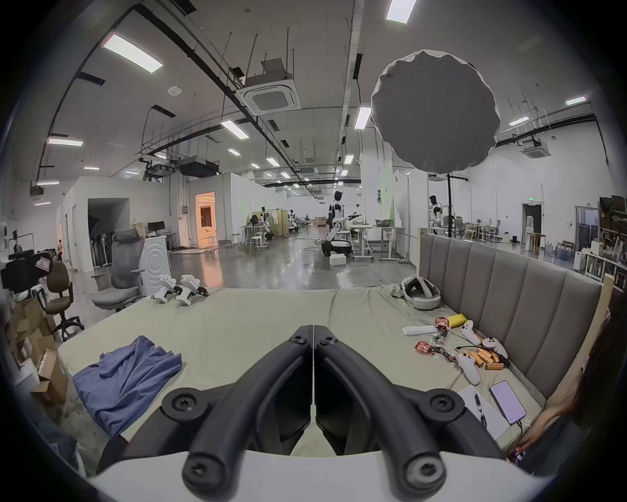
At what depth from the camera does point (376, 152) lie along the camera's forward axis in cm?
569.4

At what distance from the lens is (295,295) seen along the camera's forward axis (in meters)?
1.126

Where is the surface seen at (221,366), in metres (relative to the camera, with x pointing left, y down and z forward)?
(0.316, 0.392, 0.507)

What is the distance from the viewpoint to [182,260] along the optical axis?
4773 millimetres

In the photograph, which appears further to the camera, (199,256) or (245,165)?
(245,165)

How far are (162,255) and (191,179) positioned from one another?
6.216 m

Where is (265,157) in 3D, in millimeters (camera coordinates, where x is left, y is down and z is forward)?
(2185, -4211, 7503)

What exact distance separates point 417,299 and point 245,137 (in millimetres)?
5621

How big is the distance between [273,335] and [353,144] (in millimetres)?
7714

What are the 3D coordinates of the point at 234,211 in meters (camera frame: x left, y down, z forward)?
(3.210, -1.599, 6.987)

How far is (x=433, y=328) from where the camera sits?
63.7 centimetres

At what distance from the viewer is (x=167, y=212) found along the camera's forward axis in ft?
20.115

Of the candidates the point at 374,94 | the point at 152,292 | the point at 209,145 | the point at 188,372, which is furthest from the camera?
the point at 209,145

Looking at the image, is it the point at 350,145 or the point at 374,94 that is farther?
the point at 350,145

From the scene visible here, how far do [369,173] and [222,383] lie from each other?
6.634m

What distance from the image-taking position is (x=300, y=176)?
7906 mm

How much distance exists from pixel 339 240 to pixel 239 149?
20.826 feet

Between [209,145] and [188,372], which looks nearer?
[188,372]

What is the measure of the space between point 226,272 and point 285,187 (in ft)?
17.181

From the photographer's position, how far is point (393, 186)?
12.114 ft

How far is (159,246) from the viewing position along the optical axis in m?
2.208

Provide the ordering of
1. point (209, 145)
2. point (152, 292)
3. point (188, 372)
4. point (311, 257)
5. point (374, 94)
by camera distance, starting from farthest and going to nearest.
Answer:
1. point (209, 145)
2. point (311, 257)
3. point (152, 292)
4. point (374, 94)
5. point (188, 372)

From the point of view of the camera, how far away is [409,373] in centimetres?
45.1
